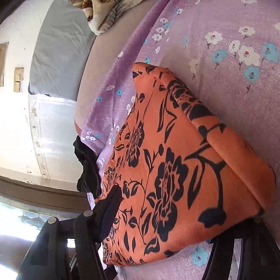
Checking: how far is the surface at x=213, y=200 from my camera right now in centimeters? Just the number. 5.9
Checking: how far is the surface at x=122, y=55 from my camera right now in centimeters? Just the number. 32.1
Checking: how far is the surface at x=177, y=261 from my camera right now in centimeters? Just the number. 9.5
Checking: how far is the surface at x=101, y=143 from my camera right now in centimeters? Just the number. 56.2
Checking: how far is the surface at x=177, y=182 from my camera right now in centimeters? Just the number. 9.1
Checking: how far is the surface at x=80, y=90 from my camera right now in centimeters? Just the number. 49.9
